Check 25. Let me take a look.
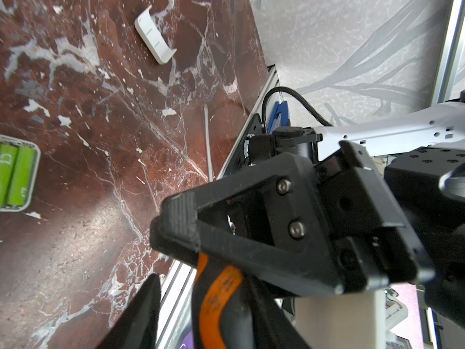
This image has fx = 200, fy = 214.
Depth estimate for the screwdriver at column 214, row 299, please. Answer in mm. 76 mm
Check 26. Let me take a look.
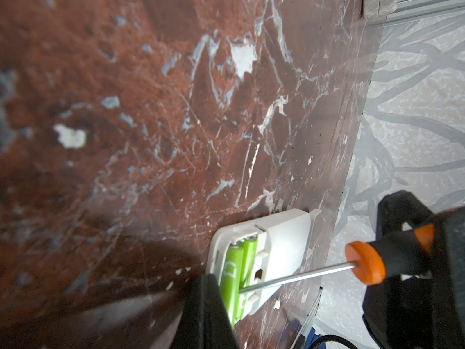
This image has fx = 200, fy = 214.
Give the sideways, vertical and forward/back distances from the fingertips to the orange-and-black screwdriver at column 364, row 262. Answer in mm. 79 mm right, 8 mm up and 5 mm forward
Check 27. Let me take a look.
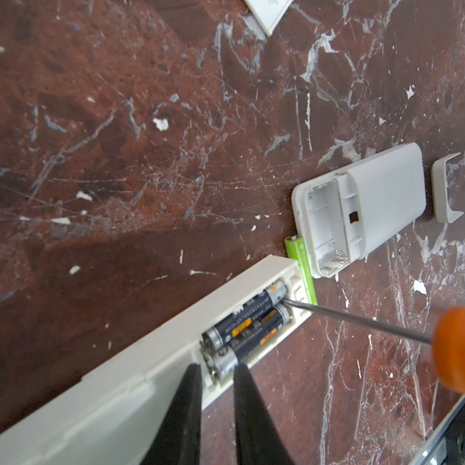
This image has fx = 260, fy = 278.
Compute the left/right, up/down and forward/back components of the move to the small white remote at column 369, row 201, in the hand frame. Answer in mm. 95 mm right, 31 mm up and 87 mm forward
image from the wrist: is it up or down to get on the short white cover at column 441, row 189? up
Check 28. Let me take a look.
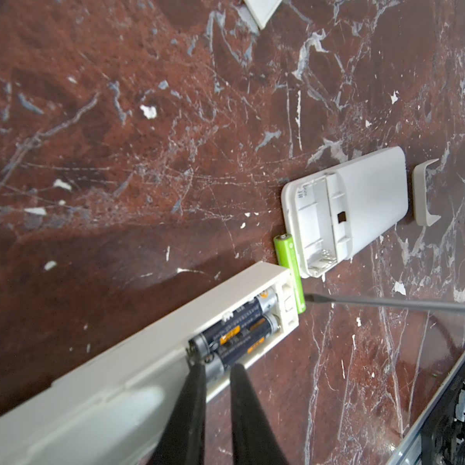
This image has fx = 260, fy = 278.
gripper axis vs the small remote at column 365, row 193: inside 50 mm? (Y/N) N
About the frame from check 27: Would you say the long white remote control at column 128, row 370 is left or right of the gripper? left
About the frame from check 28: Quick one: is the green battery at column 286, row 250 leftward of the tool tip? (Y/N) N
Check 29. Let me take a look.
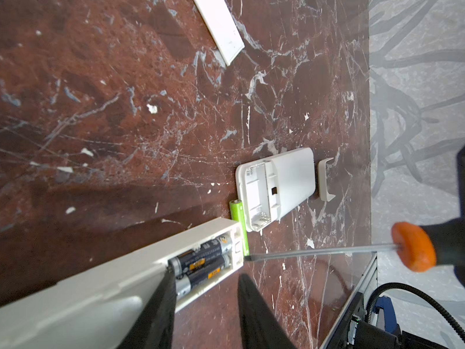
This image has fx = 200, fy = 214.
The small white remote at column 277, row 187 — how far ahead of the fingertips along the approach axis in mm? 89 mm
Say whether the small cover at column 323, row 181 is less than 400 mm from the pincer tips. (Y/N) Y
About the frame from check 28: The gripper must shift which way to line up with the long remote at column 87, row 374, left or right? left
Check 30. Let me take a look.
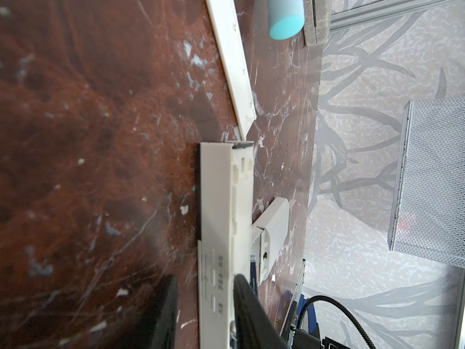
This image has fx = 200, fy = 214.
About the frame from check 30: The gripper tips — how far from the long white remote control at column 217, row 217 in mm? 32 mm
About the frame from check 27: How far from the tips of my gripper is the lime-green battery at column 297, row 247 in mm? 80 mm
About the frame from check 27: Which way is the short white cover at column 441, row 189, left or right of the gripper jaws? right
